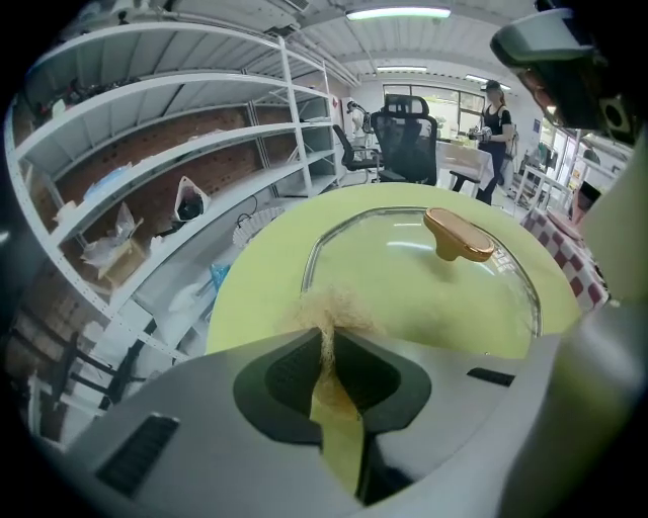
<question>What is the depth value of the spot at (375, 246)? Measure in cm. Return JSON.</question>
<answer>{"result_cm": 21.2}</answer>
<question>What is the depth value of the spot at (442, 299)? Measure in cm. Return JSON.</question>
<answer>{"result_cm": 13.6}</answer>
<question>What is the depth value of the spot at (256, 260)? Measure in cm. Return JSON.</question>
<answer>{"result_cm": 22.4}</answer>
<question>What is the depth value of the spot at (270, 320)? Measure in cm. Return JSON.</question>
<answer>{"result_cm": 15.2}</answer>
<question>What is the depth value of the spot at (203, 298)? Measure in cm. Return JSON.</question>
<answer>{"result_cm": 82.6}</answer>
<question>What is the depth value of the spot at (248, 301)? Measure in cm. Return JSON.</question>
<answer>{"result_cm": 17.1}</answer>
